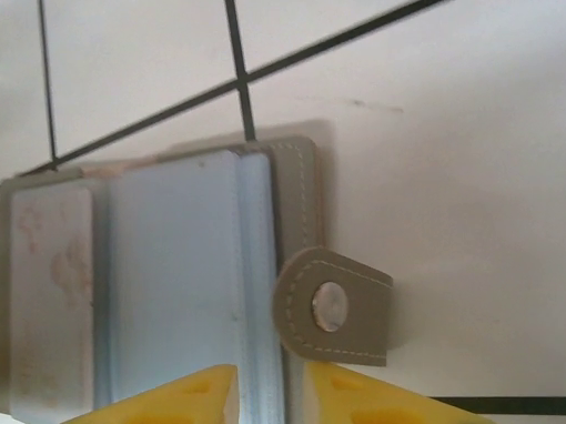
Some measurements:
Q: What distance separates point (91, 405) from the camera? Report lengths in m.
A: About 0.149 m.
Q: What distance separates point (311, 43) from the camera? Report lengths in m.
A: About 0.129 m.
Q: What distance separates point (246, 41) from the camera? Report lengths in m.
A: About 0.140 m.
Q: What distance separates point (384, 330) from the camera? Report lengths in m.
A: About 0.109 m.
